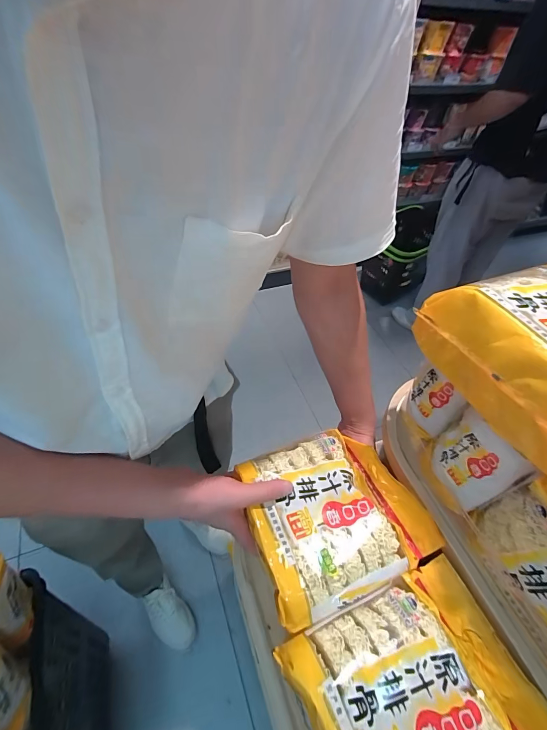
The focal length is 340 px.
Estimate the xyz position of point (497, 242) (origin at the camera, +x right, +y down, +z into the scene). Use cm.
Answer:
(100.0, -54.8, 150.1)

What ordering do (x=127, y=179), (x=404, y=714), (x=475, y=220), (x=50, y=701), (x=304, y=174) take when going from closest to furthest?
(x=127, y=179) < (x=304, y=174) < (x=404, y=714) < (x=50, y=701) < (x=475, y=220)

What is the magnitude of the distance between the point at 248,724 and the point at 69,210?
1.203 metres

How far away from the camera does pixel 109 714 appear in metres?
0.825

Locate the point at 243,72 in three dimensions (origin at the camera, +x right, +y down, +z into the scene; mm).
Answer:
(-16, -158, 182)

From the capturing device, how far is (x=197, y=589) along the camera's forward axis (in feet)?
3.503

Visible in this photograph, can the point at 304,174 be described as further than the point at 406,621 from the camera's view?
No

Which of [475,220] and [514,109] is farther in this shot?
[475,220]

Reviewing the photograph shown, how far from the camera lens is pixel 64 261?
0.644ft

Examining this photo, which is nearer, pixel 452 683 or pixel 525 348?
pixel 525 348

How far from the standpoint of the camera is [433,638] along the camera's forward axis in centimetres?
34.0

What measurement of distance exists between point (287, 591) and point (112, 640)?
2.982ft

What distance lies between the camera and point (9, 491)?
12.05 inches

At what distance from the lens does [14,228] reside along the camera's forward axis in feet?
0.576

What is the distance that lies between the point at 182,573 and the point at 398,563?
0.925m

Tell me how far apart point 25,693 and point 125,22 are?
30.01 inches

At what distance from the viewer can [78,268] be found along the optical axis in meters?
0.203

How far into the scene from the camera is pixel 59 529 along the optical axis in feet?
1.864

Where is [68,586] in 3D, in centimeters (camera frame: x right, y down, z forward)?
(-54.6, 59.0, 89.5)

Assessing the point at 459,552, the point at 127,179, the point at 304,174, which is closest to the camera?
the point at 127,179

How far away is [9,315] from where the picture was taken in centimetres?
20.4

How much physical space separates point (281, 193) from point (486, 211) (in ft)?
4.660

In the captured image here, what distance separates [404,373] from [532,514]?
152.2 centimetres
